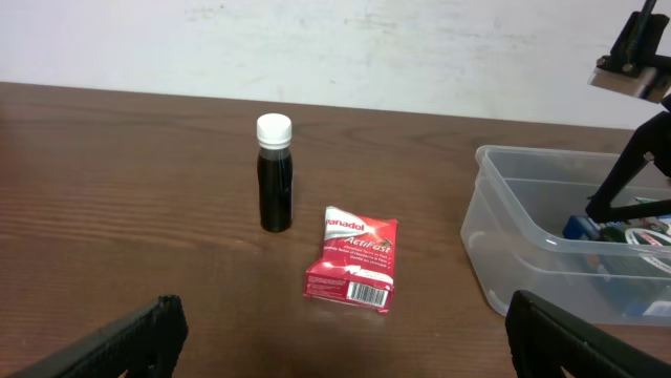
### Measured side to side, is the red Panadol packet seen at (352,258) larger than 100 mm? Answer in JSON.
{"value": false}

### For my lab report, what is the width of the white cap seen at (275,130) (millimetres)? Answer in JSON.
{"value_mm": 28}

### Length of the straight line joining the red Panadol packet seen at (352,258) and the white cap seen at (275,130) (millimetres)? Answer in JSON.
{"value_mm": 123}

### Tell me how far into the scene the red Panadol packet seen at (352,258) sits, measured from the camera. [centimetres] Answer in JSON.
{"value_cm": 27.5}

